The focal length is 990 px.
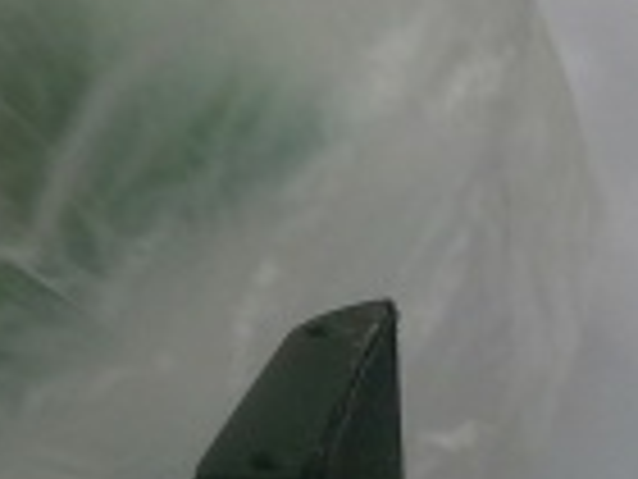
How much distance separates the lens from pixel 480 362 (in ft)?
0.638

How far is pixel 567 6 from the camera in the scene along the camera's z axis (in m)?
0.255

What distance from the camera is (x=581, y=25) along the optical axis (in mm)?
249

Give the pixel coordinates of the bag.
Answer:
[61, 143]

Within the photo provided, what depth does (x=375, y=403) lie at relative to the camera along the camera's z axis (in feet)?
0.303

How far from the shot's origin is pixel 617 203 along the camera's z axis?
0.209 meters
